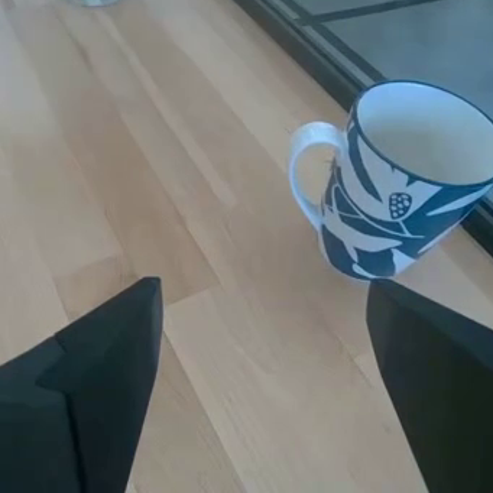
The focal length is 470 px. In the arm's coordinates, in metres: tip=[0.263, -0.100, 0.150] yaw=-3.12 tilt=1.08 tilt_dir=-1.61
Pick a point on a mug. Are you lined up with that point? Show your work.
Mug: pixel (419, 161)
Spot straight below the gripper: (204, 486)
Offset right in the image ~ 0.128 m
Offset up in the image ~ 0.173 m
Image right, in the arm's axes = (cos(yaw), sin(yaw)) = (cos(-3.12), sin(-3.12)) = (-1.000, -0.022)
Image up, in the arm's axes = (-sin(yaw), cos(yaw)) = (0.022, -1.000)
Move = offset right * image right + offset up * image up = 0.128 * (-1.000, -0.022) + 0.173 * (0.022, -1.000) = (-0.124, -0.176) m
Target = tip + move = (0.263, -0.100) + (-0.124, -0.176) = (0.139, -0.276) m
Length of the move = sqrt((-0.124)**2 + (-0.176)**2) = 0.215 m
Lined up (within 0.02 m)? 0.215 >= 0.02, so no
